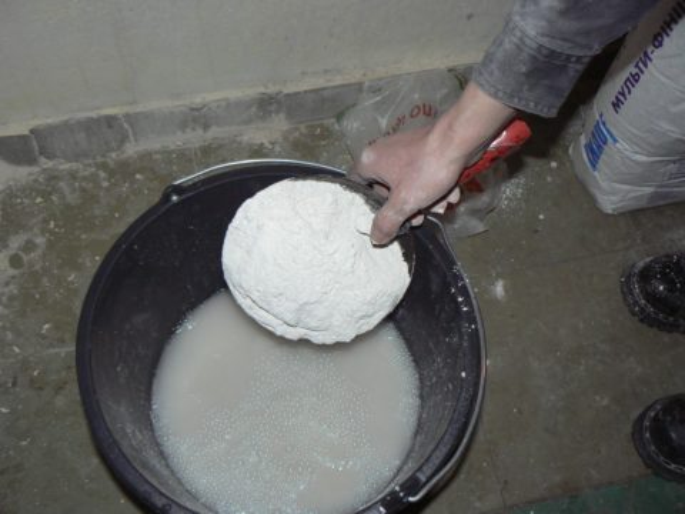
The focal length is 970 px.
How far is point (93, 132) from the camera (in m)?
1.221
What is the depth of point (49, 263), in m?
1.203
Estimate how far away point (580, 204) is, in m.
1.334
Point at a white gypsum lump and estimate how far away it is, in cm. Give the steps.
Pixel: (311, 263)
Edges: (231, 222), (394, 306)
Apparent span = √((394 − 231)² + (306 − 222)²) = 183 px
Physical span ≈ 17.6 cm
Distance from the camera = focal length × physical span ÷ apparent span = 970 × 17.6 ÷ 183 = 93.3 cm
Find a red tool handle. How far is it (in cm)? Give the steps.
Pixel: (498, 149)
Edges: (458, 183), (527, 124)
Apparent span = √((527 − 458)² + (183 − 124)²) = 91 px
Physical span ≈ 8.5 cm
Distance from the camera = focal length × physical span ÷ apparent span = 970 × 8.5 ÷ 91 = 90.6 cm
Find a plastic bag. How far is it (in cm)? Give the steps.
Pixel: (414, 114)
Edges: (371, 82), (491, 210)
Apparent span = √((491 − 371)² + (210 − 82)²) = 175 px
Physical span ≈ 22.6 cm
Distance from the camera = focal length × physical span ÷ apparent span = 970 × 22.6 ÷ 175 = 125.3 cm
